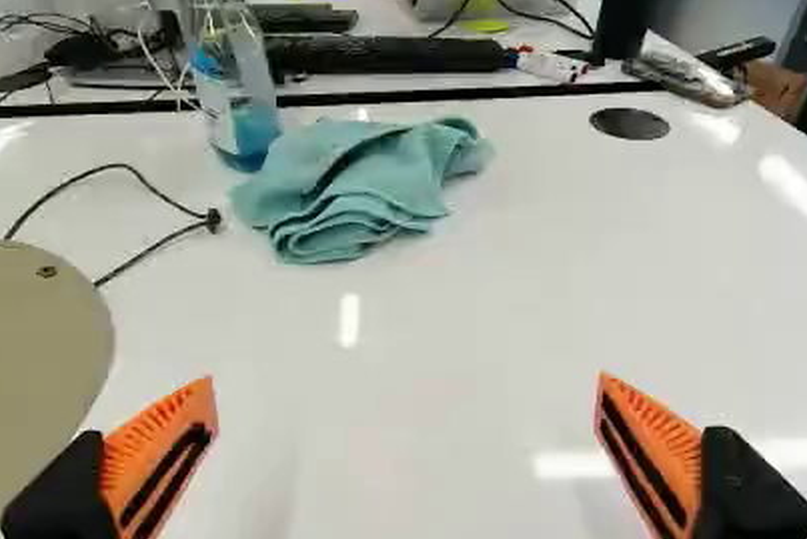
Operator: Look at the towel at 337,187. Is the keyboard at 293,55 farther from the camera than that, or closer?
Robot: farther
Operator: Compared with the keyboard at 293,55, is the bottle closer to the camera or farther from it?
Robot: closer
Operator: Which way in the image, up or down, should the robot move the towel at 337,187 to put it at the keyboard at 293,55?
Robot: up
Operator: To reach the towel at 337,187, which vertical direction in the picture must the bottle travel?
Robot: down
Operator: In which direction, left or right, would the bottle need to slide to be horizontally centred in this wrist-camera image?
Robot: right
